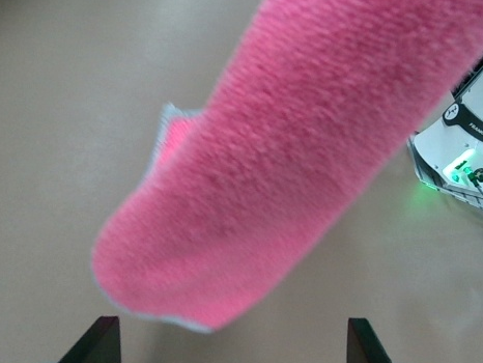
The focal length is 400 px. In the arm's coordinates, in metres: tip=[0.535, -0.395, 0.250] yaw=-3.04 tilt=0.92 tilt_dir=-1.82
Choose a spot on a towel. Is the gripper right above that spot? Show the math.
Towel: at (375, 18)
Where the gripper would land: below the picture
Offset right in the picture ~ 0.018 m
Offset up in the picture ~ 0.087 m
Picture right, in the arm's axes = (cos(yaw), sin(yaw)) = (cos(-3.04), sin(-3.04)) = (-0.995, -0.101)
Picture up, in the arm's axes = (-sin(yaw), cos(yaw)) = (0.101, -0.995)
Move = offset right * picture right + offset up * picture up = 0.018 * (-0.995, -0.101) + 0.087 * (0.101, -0.995) = (-0.009, -0.088) m
Goal = tip + move = (0.535, -0.395) + (-0.009, -0.088) = (0.526, -0.483) m
Length of the move = sqrt((-0.009)**2 + (-0.088)**2) = 0.088 m
Lined up (within 0.02 m)? 0.088 >= 0.02, so no
